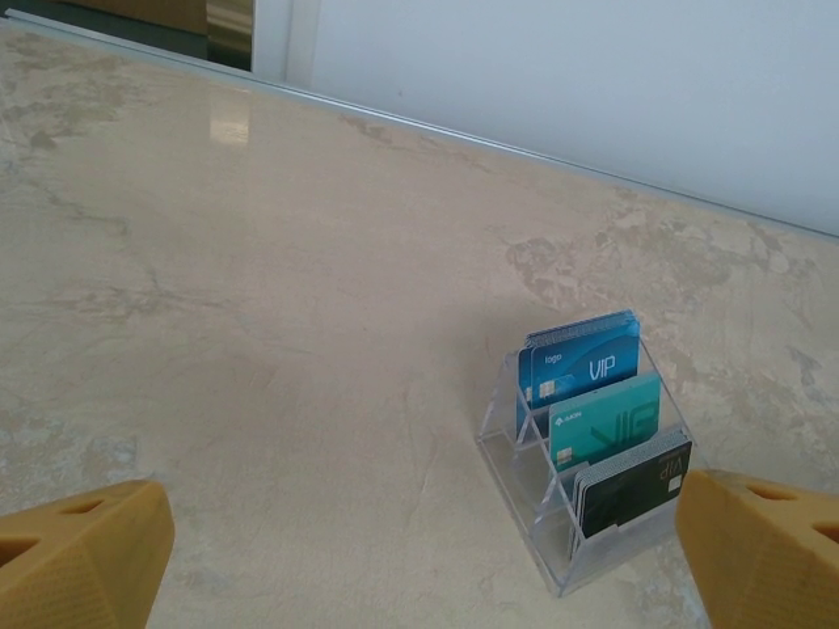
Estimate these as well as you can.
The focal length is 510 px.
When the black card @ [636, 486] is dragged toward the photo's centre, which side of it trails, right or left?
right

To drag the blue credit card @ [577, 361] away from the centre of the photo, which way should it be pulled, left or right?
right

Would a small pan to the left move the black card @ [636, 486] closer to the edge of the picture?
yes

